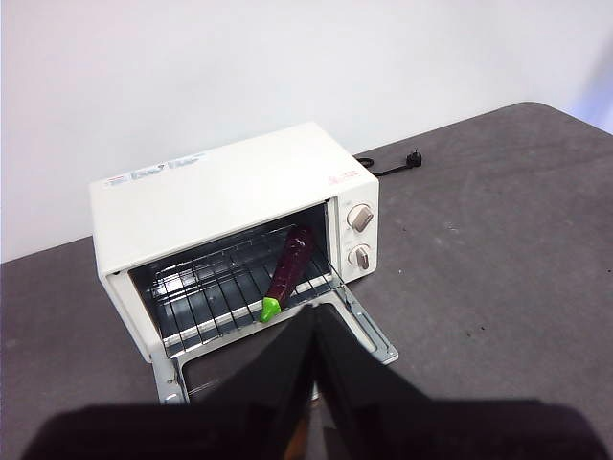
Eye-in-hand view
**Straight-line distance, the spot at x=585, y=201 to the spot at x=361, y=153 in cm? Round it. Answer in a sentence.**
The 3D distance between the spot at x=585, y=201 and the spot at x=361, y=153 comes to 47 cm.

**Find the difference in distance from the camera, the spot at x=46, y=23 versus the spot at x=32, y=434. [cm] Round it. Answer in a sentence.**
The front-to-back separation from the spot at x=32, y=434 back to the spot at x=46, y=23 is 9 cm.

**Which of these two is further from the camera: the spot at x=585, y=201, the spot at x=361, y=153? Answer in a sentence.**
Between the spot at x=585, y=201 and the spot at x=361, y=153, the object deeper in the scene is the spot at x=361, y=153.

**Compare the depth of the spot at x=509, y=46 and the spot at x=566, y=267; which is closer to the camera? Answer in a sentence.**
Comparing how far the spot at x=509, y=46 and the spot at x=566, y=267 are from the camera, the nearer is the spot at x=566, y=267.

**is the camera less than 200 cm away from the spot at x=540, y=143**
yes

